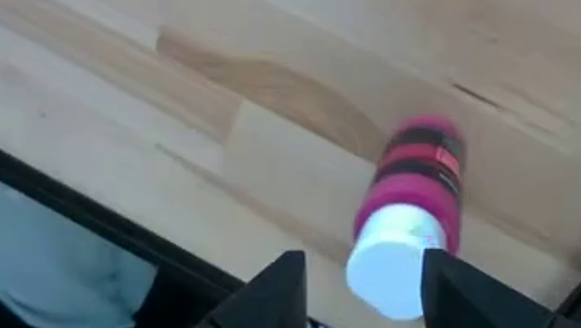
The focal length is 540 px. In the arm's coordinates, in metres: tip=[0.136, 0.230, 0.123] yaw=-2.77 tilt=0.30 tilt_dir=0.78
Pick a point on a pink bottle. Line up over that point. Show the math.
Pink bottle: pixel (405, 215)
Going straight down, the gripper lands at: (438, 90)
Offset right in the picture ≈ 0.000 m
Offset up in the picture ≈ -0.012 m
Picture right, in the arm's axes = (cos(yaw), sin(yaw)) = (cos(-2.77), sin(-2.77)) = (-0.932, -0.363)
Picture up, in the arm's axes = (-sin(yaw), cos(yaw)) = (0.363, -0.932)
Move = offset right · picture right + offset up · picture up = 0.000 · (-0.932, -0.363) + (-0.012) · (0.363, -0.932) = (-0.004, 0.011) m
Goal = tip + move = (0.136, 0.230) + (-0.004, 0.011) = (0.132, 0.241) m
Distance to move = √((-0.004)² + 0.011²) = 0.012 m
Lined up before the move (within 0.02 m)? 0.012 < 0.02, so yes
